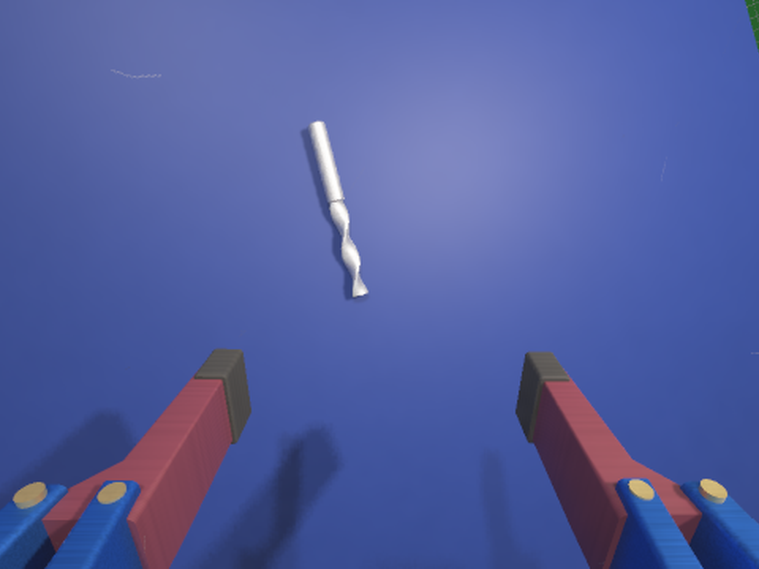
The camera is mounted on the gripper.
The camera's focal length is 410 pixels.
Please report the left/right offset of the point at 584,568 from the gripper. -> Right 13 centimeters
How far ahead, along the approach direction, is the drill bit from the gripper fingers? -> 10 centimeters
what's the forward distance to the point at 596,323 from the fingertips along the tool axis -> 13 centimeters
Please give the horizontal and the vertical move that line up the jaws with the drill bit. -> Left 3 centimeters, then up 4 centimeters
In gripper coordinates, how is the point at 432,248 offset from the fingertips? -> Right 3 centimeters, then up 1 centimeter, then forward 11 centimeters
